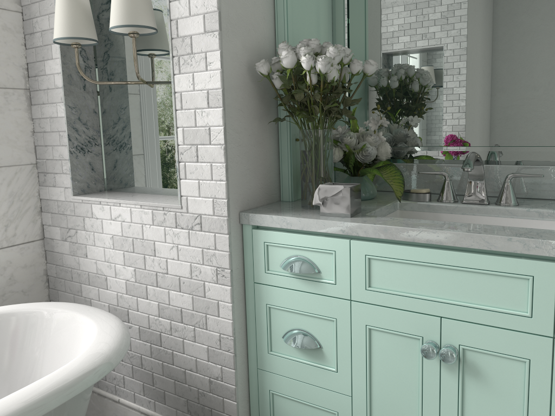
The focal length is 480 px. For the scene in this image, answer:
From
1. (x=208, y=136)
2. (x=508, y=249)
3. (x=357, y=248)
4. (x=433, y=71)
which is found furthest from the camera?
(x=433, y=71)

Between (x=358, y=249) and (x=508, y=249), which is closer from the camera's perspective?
(x=508, y=249)

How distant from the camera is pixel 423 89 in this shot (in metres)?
2.11

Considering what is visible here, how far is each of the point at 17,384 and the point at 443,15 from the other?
7.52ft

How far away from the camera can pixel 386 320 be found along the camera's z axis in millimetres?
1569

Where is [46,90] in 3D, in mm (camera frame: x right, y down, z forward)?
(-1101, -465, 2287)

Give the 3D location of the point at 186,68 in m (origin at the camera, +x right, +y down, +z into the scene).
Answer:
(-0.34, -0.45, 1.80)

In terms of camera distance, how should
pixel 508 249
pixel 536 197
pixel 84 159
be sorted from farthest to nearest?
pixel 84 159, pixel 536 197, pixel 508 249

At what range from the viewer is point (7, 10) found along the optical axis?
7.39 ft

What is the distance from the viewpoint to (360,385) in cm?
165

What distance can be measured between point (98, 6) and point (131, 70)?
1.22 ft

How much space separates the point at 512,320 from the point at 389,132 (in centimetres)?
108

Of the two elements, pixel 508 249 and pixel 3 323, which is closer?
pixel 508 249

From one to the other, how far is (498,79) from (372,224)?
0.91 meters

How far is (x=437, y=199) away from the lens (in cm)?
195

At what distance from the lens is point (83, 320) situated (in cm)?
184

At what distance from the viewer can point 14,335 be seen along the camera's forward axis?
1.92m

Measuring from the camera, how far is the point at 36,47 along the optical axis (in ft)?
7.52

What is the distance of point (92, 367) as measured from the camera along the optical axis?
1.47 metres

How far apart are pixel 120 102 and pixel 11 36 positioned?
60 centimetres

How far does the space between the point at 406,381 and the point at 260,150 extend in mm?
992

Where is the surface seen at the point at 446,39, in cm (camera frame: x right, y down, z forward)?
(72, -63, 204)

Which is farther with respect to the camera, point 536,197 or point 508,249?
point 536,197
